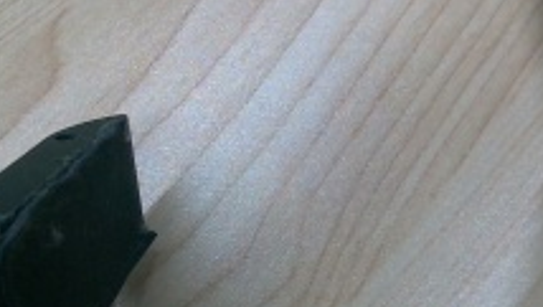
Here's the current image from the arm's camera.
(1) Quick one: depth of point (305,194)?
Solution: 10.4 cm
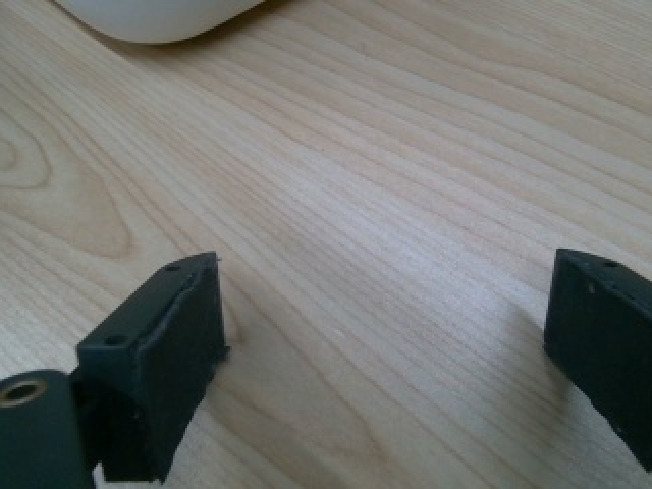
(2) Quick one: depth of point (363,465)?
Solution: 9.3 cm
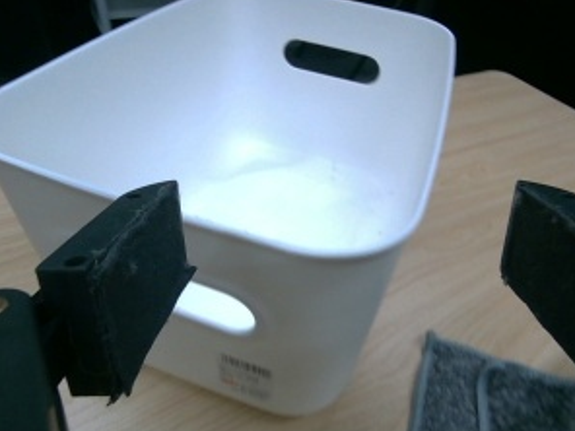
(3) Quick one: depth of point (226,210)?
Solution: 36.0 cm
